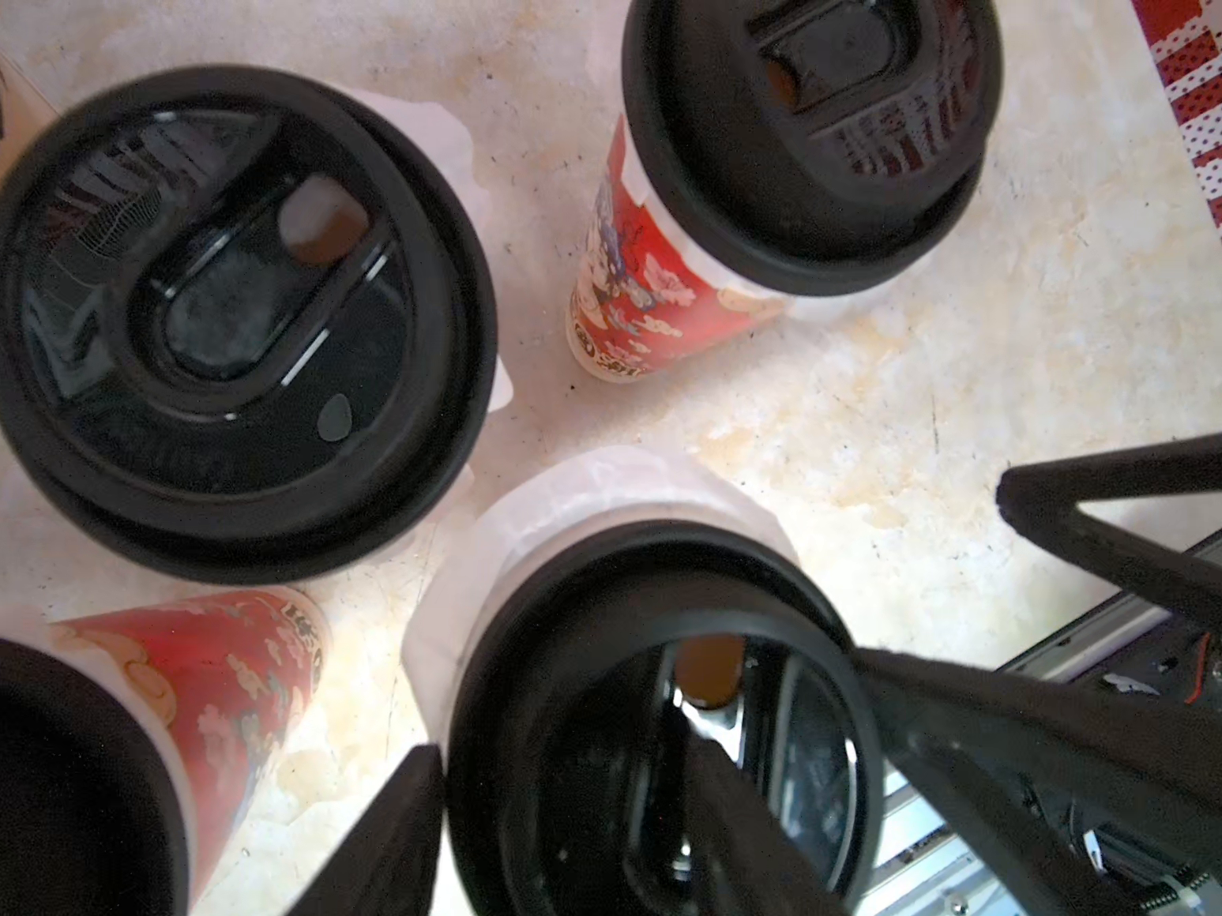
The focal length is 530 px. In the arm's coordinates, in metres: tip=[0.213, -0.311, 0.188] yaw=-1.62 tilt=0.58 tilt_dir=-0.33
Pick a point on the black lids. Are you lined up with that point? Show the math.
Black lids: at (237, 320)
Spot straight below the gripper: (560, 769)
Error right in the image ≈ -0.056 m
Error up in the image ≈ 0.073 m
Image right, in the arm's axes = (cos(yaw), sin(yaw)) = (cos(-1.62), sin(-1.62)) = (-0.049, -0.999)
Image up, in the arm's axes = (-sin(yaw), cos(yaw)) = (0.999, -0.049)
Move = error right × image right + error up × image up = -0.056 × (-0.049, -0.999) + 0.073 × (0.999, -0.049) = (0.076, 0.052) m
Target = tip + move = (0.213, -0.311) + (0.076, 0.052) = (0.289, -0.259) m
Distance to move = √(0.076² + 0.052²) = 0.092 m
Lined up (within 0.02 m)? 0.092 ≥ 0.02, so no
